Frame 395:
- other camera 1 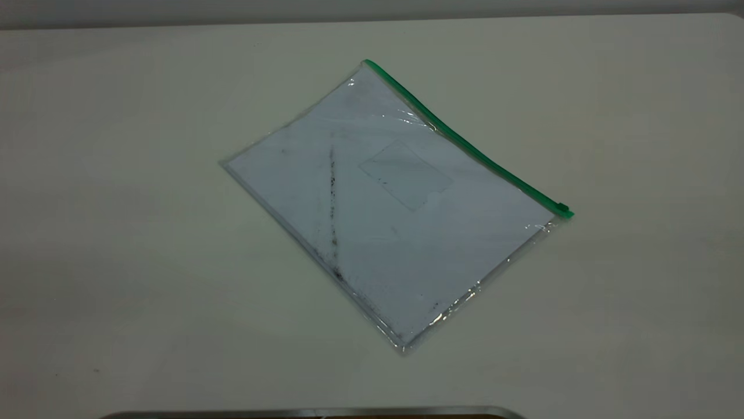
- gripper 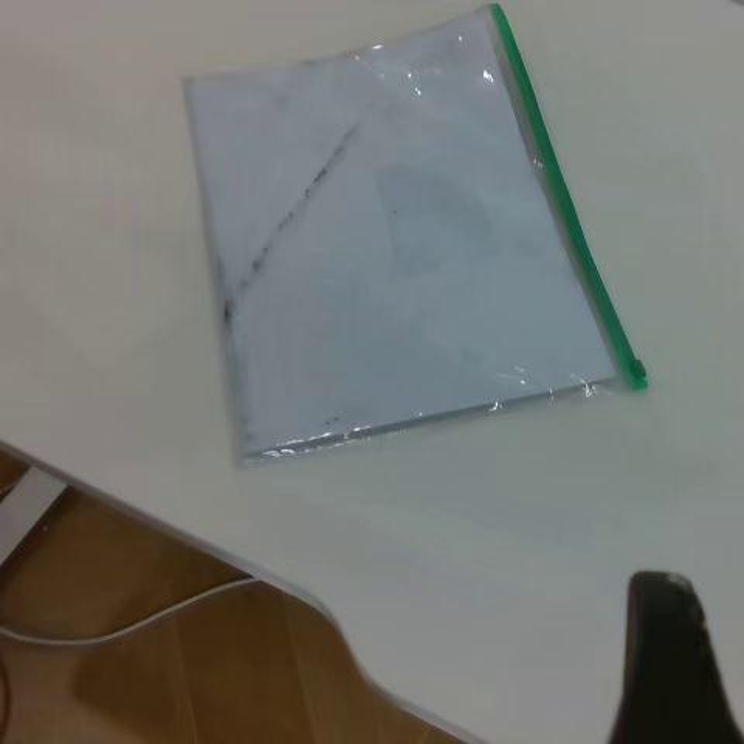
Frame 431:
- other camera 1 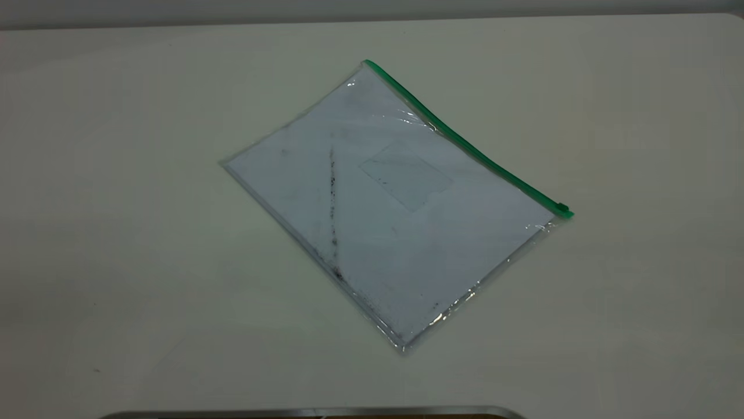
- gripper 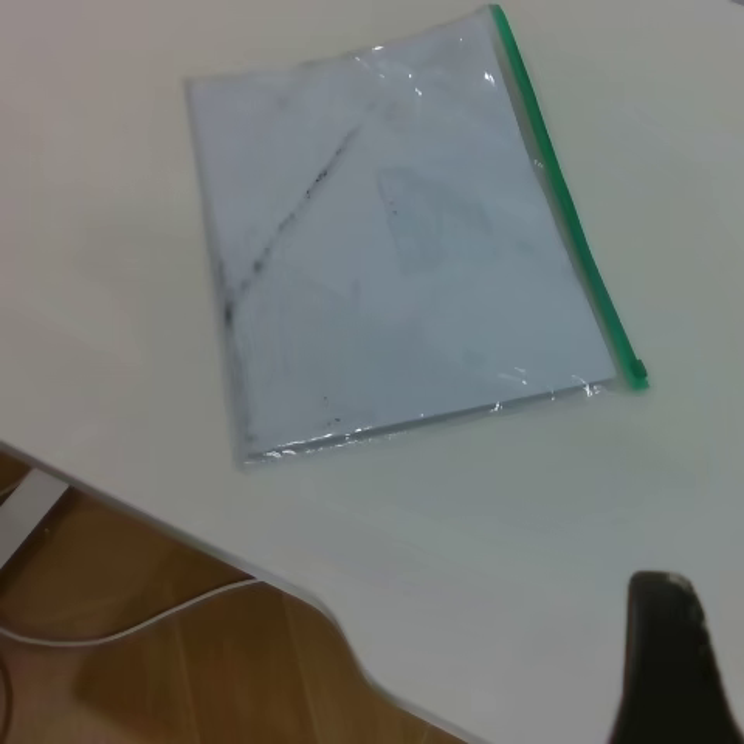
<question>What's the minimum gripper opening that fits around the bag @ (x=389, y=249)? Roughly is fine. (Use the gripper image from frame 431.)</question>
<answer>24 centimetres.</answer>
